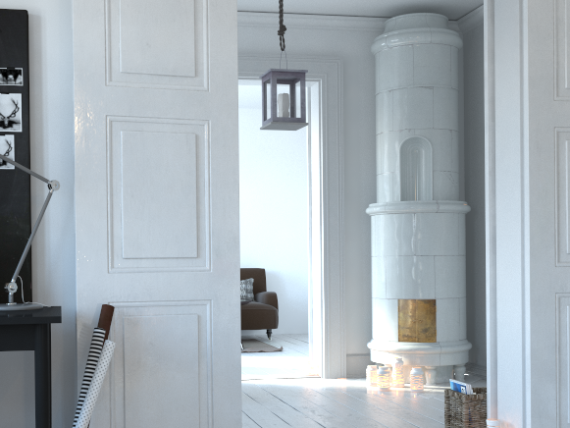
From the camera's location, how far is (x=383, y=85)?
21.9 feet

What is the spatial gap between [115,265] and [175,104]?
68 cm

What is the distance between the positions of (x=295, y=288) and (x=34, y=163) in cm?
766

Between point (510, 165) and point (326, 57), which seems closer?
point (510, 165)

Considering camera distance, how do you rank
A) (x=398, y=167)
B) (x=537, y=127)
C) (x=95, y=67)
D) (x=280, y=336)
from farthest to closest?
1. (x=280, y=336)
2. (x=398, y=167)
3. (x=537, y=127)
4. (x=95, y=67)

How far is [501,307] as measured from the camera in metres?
4.07

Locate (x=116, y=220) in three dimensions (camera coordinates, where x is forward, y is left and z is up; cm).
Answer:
(333, 65, -2)

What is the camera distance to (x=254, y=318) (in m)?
9.73

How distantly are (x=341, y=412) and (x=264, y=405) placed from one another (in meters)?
0.53

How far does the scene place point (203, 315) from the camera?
11.3 ft

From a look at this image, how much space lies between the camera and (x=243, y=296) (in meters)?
10.2

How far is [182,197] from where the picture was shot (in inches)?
135

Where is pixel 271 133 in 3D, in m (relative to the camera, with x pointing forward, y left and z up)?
(10.91, 0.18, 0.99)

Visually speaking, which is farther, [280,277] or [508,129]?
[280,277]

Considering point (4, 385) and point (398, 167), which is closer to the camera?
point (4, 385)

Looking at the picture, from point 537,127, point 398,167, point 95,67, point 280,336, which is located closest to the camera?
point 95,67

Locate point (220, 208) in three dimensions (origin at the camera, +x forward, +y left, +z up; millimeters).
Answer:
(3492, 261, 21)

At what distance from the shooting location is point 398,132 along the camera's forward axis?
21.5ft

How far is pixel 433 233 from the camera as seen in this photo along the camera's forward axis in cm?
641

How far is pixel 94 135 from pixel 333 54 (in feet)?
12.9

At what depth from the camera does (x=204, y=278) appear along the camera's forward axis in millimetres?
3449

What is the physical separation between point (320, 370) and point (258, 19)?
275 centimetres

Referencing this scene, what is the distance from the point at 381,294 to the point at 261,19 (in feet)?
7.46
